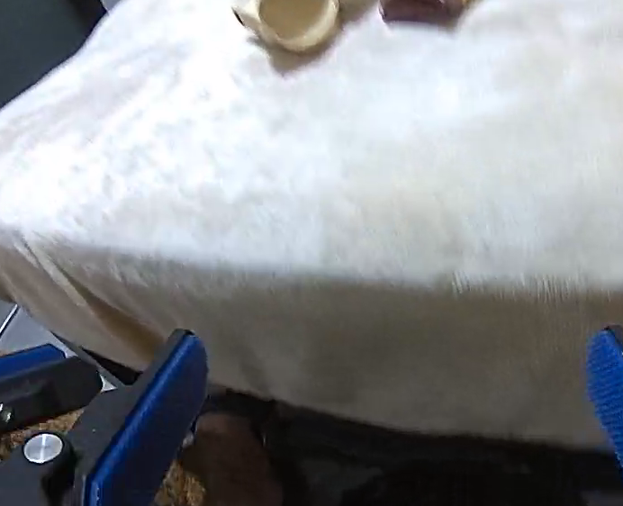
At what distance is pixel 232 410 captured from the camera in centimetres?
58.2

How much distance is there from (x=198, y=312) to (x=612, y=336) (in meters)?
0.229

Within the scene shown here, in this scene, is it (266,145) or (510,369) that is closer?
(510,369)

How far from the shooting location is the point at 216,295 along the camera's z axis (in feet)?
0.889

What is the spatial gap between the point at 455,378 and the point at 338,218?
0.096 m

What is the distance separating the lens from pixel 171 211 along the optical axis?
0.276m

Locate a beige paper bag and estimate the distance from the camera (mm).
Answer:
(294,8), 296 mm

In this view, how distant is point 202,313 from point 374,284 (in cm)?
11.4

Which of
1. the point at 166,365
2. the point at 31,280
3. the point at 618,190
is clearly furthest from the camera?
the point at 31,280

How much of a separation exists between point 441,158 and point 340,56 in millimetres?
114

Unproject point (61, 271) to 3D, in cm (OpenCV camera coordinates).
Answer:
(-16.6, 1.5, 34.0)

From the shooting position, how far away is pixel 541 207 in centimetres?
18.6

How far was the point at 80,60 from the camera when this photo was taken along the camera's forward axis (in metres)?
0.541

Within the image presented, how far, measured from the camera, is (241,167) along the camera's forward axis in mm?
265

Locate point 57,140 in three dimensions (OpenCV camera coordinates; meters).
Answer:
(-0.199, -0.080, 0.390)

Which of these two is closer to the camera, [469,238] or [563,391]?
[469,238]

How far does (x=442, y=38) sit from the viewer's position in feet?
0.878

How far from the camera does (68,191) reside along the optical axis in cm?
33.4
